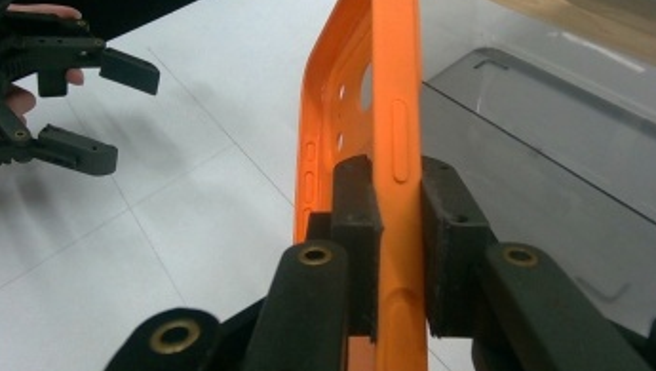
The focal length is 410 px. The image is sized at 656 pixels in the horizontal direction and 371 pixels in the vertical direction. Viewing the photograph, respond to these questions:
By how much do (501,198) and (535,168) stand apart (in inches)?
1.59

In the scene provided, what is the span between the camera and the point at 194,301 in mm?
265

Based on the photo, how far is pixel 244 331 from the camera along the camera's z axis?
67 mm

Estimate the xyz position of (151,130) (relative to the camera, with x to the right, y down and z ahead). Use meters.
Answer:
(-0.153, -0.048, 0.368)

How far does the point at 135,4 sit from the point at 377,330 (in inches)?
37.10

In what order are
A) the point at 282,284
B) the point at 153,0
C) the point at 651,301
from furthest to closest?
the point at 153,0 → the point at 651,301 → the point at 282,284

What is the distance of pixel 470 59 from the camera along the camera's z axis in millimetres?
359

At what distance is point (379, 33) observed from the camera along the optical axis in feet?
0.36

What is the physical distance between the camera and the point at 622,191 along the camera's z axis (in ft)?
0.84

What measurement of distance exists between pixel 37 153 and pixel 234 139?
137 millimetres

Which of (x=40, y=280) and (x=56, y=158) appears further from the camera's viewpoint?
(x=40, y=280)

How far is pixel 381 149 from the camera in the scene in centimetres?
9.4

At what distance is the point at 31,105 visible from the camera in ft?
0.99

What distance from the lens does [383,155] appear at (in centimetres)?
9.4

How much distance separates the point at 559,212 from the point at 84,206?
32.4 centimetres

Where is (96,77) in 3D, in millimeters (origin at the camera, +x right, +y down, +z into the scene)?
(-235, -111, 429)

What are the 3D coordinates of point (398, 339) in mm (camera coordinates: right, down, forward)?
(14, 30, 81)

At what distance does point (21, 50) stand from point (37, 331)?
0.18 m

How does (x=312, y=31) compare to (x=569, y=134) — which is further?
(x=312, y=31)

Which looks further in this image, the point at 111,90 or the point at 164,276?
the point at 111,90

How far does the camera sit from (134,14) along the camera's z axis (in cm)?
84.9

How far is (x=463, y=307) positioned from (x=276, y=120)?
29.5 cm

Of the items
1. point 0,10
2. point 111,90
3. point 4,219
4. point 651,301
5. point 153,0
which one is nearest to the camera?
point 651,301
